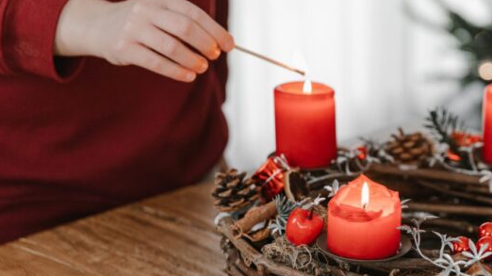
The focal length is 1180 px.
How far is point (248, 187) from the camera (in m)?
1.071
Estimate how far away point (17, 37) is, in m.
1.078
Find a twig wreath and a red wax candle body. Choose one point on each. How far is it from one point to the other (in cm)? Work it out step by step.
Twig wreath: pixel (439, 260), depth ≈ 95.9 cm
Red wax candle body: pixel (305, 124), depth ≈ 111.0 cm
Offset in the image plane ≈ 16.6 cm
Depth offset = 111.0 - 95.9 = 15.1 cm
Distance = sqrt(offset in the image plane^2 + depth offset^2) = sqrt(16.6^2 + 15.1^2) = 22.4 cm
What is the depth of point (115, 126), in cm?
128.5
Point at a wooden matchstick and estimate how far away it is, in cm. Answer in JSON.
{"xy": [270, 60], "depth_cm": 106.5}
